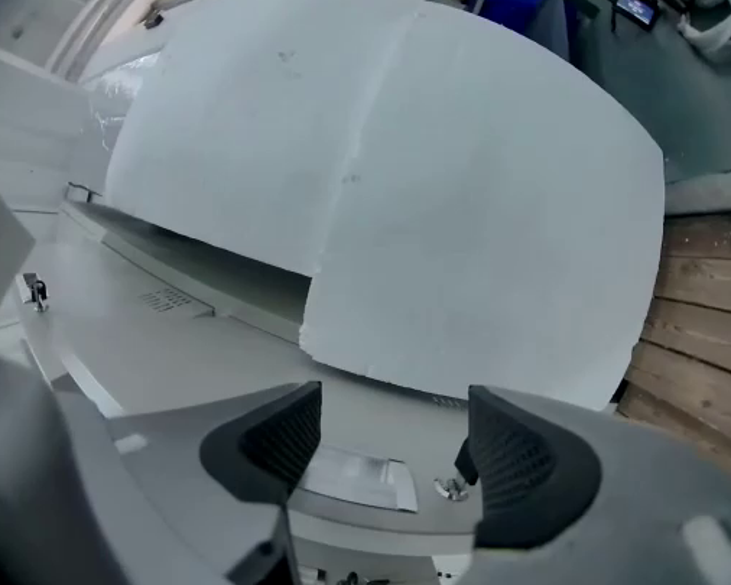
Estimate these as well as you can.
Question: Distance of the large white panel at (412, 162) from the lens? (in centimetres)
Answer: 19.1 centimetres.

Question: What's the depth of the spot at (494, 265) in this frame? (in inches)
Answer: 7.8 inches.

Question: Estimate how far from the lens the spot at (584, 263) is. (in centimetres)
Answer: 18.4 centimetres.

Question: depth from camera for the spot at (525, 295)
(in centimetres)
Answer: 20.1 centimetres.

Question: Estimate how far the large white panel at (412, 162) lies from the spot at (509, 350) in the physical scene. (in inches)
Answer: 9.1 inches.

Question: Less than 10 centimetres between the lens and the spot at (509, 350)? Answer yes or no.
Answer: No.

